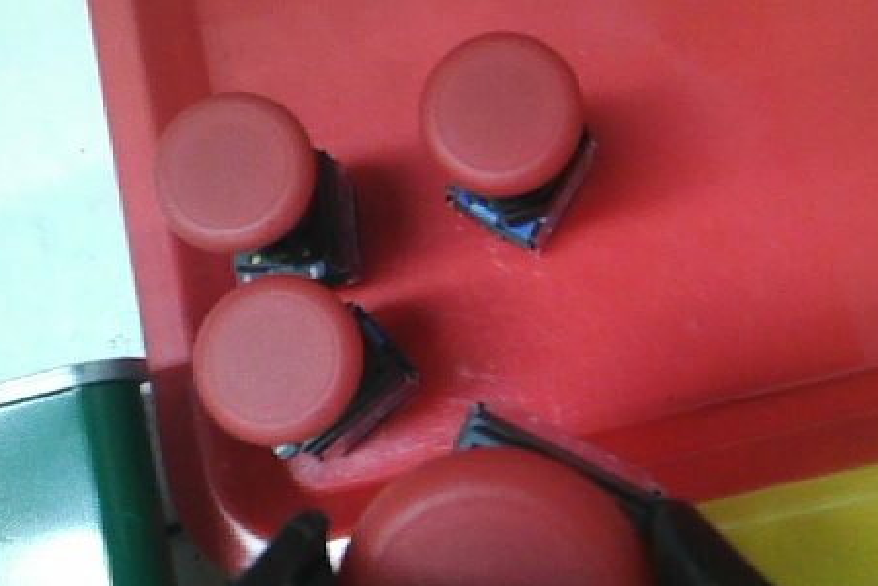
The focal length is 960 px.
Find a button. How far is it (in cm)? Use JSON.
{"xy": [237, 161], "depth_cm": 22.2}
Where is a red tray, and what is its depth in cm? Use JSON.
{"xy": [830, 254], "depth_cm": 28.3}
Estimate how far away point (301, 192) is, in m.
0.222
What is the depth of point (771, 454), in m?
0.248
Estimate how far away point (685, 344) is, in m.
0.282
